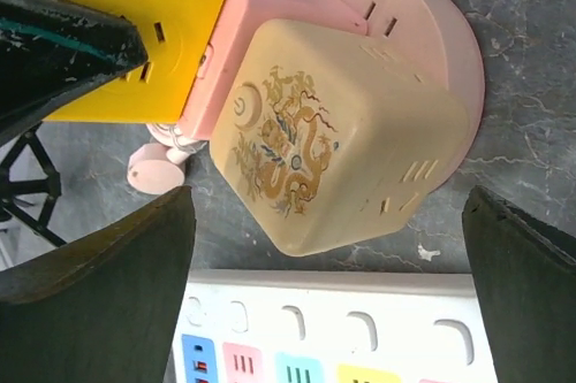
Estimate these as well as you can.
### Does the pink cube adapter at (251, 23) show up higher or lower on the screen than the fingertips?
The pink cube adapter at (251, 23) is higher in the image.

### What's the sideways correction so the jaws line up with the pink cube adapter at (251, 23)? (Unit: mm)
Roughly 25 millimeters to the left.

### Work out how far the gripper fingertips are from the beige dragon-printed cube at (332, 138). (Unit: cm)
Around 2.4 centimeters, I'd say.

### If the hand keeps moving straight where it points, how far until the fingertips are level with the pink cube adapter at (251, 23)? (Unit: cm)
Around 4.7 centimeters forward.

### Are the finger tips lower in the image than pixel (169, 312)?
No.

